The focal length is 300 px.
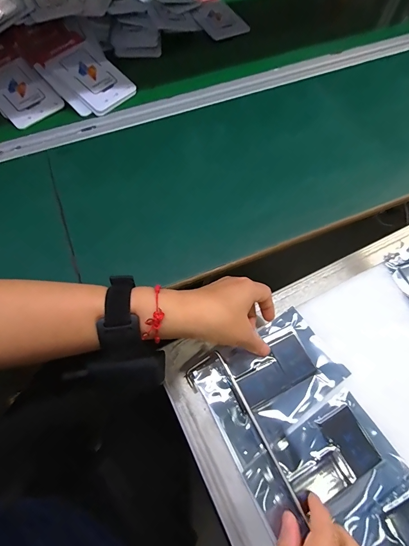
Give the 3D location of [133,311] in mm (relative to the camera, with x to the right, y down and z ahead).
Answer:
(-61, 33, 260)

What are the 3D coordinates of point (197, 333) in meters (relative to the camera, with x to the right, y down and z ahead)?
(-0.006, 0.055, 0.273)

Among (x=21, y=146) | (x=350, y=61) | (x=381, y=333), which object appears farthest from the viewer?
(x=350, y=61)

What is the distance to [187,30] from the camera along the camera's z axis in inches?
23.30

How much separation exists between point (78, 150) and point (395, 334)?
519mm

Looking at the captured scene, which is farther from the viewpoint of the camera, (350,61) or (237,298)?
(350,61)

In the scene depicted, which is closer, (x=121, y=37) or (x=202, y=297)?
(x=202, y=297)

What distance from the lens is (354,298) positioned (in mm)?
367

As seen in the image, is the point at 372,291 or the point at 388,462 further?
the point at 372,291

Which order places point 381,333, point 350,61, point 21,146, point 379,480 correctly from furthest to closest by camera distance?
point 350,61, point 21,146, point 381,333, point 379,480

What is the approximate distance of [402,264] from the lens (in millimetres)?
381

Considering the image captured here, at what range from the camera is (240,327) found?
0.935 feet

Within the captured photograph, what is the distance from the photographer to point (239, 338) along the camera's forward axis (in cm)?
28.8

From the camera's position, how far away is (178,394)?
1.154 feet

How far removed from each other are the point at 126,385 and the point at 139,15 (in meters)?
0.682

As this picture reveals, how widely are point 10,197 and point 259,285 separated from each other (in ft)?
1.330

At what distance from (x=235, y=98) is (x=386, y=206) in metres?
0.305

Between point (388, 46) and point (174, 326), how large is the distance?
0.686 meters

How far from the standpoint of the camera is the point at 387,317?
14.14 inches

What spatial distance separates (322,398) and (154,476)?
0.291 metres

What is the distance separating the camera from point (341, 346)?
354 mm

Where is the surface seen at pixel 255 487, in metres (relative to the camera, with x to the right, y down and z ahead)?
(0.050, 0.207, 0.289)

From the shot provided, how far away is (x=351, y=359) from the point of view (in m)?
0.349
